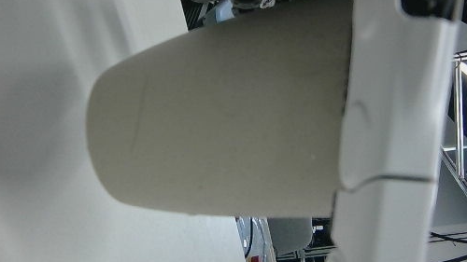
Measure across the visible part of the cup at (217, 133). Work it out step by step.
Real span ≈ 5.7 cm
Endpoints: (216, 214), (220, 23)
Span in pixels = √((220 − 216)² + (214 − 23)²) = 191 px
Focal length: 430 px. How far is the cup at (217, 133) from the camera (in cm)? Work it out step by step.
Distance from the camera = focal length × real span / span in pixels = 430 × 5.7 / 191 = 12.8 cm
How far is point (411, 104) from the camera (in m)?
0.08
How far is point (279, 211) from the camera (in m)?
0.12
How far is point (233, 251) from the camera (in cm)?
50.5
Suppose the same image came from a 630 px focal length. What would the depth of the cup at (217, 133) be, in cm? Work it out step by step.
Distance from the camera = focal length × real span / span in pixels = 630 × 5.7 / 191 = 18.8 cm
